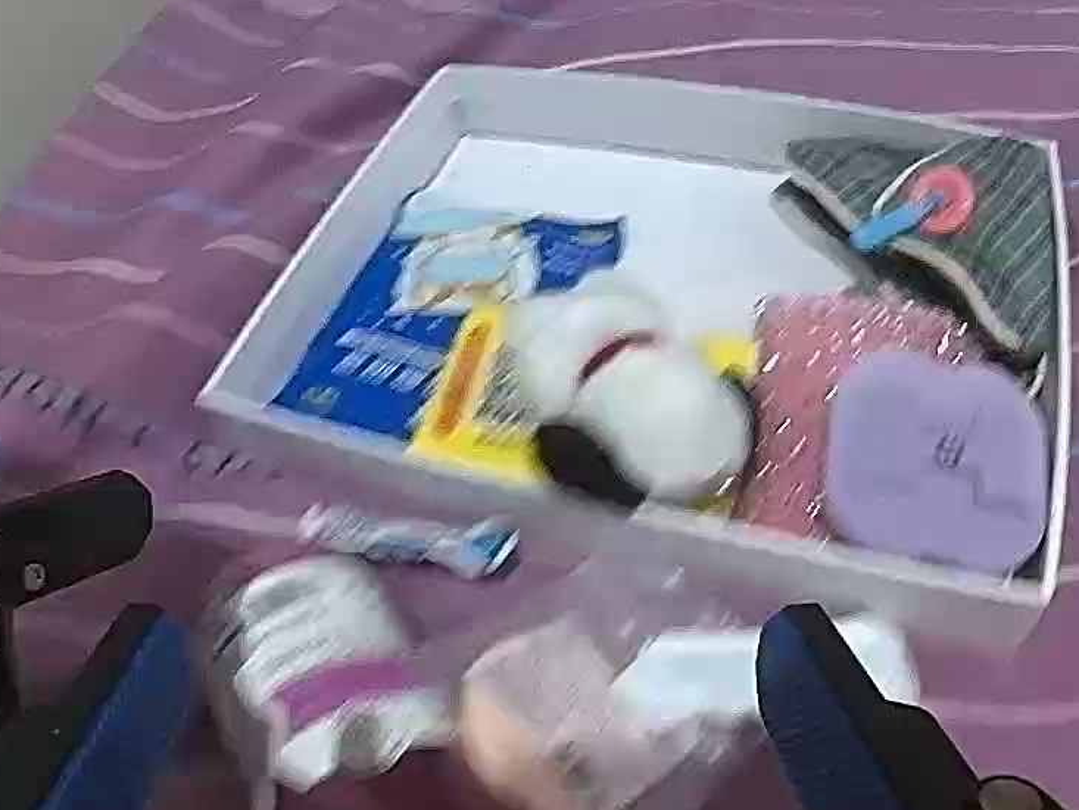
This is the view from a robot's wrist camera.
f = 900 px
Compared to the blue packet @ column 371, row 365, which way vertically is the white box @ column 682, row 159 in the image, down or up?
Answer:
up
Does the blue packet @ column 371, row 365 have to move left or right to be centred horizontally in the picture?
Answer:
right
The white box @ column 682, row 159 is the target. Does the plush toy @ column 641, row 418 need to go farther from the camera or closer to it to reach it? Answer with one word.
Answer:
farther
